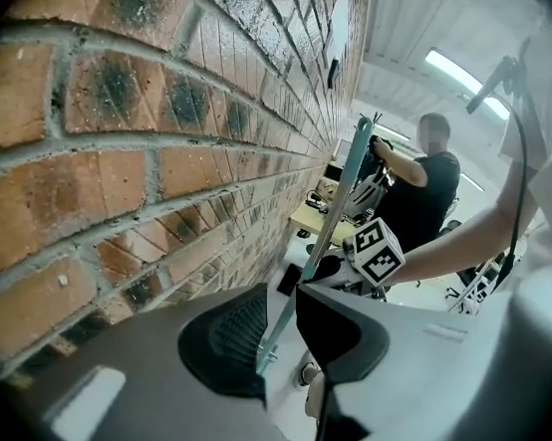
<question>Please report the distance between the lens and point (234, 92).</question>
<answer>12.7 centimeters</answer>
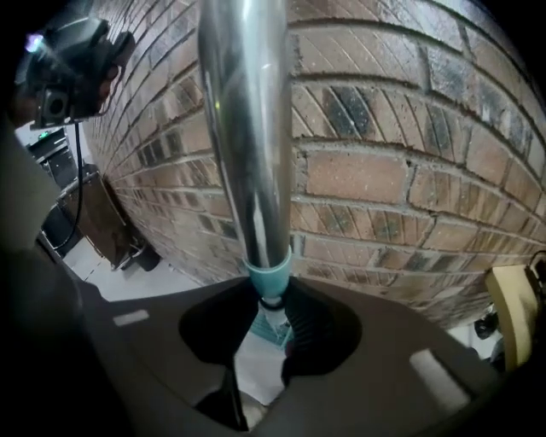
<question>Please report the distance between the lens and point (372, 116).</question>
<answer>8.1 centimeters</answer>
